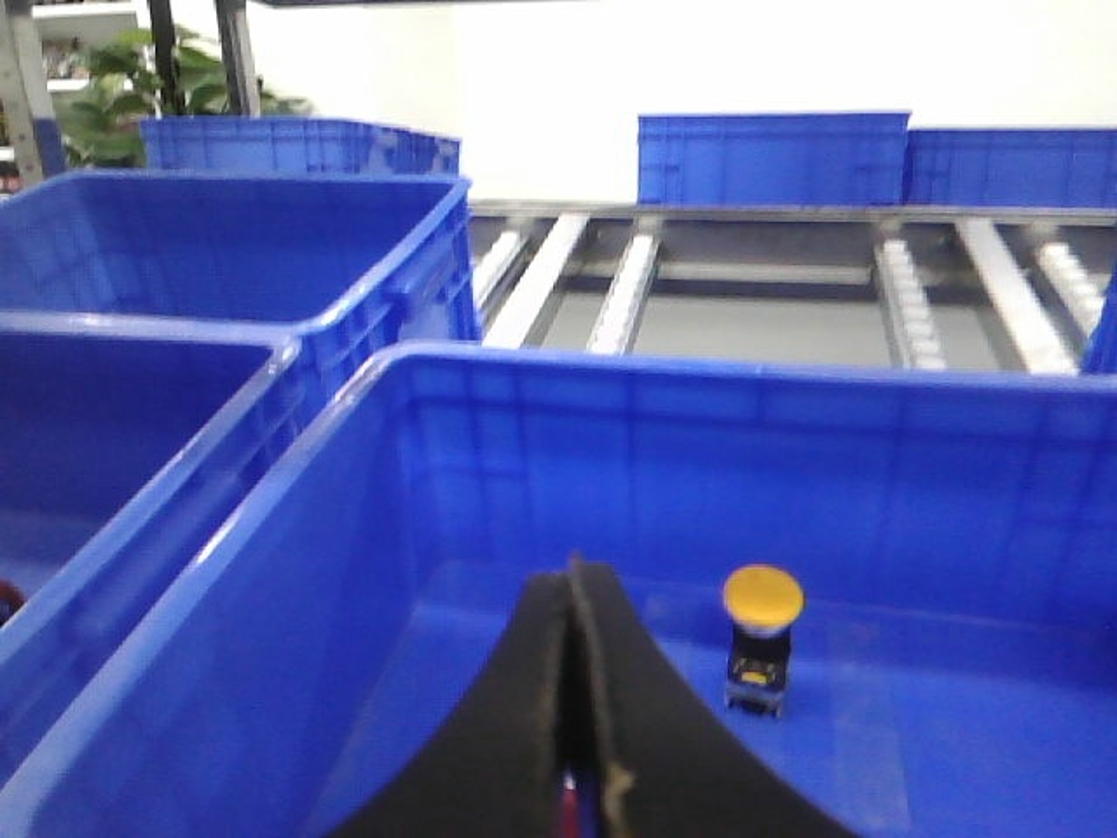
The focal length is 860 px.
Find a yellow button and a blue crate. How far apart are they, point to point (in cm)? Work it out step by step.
Yellow button: at (761, 594), depth ≈ 42.6 cm
Blue crate: at (765, 157), depth ≈ 143.5 cm
Offset across the image ≈ 55.7 cm
Depth offset = 143.5 - 42.6 = 100.9 cm
Total distance = √(offset across the image² + depth offset²) = √(55.7² + 100.9²) = 115.3 cm
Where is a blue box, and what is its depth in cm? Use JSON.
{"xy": [1006, 166], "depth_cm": 166.0}
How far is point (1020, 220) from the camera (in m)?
1.038
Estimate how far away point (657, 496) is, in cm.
49.9
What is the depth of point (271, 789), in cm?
38.0
